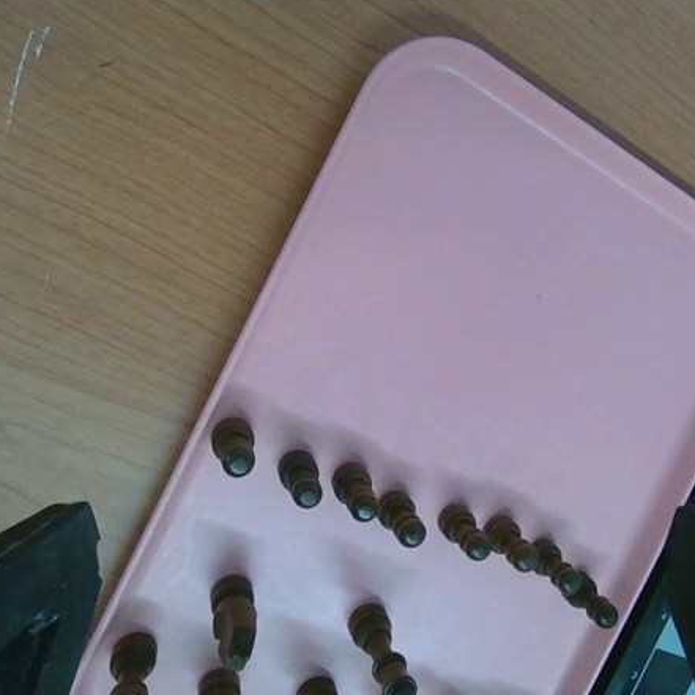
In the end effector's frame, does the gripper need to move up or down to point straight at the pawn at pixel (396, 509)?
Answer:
Down.
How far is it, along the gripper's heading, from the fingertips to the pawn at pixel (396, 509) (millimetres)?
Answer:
Approx. 121 millimetres.
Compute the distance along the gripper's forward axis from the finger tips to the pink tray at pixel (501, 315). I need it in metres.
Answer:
Approx. 0.16 metres.
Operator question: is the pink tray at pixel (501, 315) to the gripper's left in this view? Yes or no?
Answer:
No.
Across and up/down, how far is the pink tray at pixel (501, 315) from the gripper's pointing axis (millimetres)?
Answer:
Right 50 millimetres; down 36 millimetres.
